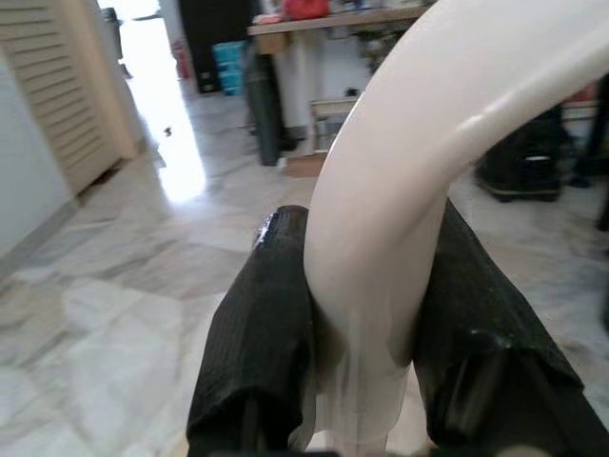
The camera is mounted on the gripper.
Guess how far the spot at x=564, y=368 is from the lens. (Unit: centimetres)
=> 6.3 centimetres, roughly.
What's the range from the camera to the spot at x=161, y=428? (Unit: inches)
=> Somewhere near 35.0 inches.
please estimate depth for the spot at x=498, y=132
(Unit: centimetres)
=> I'd estimate 6.1 centimetres.
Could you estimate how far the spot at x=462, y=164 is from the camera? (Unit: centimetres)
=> I'd say 6.2 centimetres.
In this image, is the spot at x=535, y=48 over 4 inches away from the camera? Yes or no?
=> No.
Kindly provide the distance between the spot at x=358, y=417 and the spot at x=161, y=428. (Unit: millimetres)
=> Somewhere around 975 millimetres.
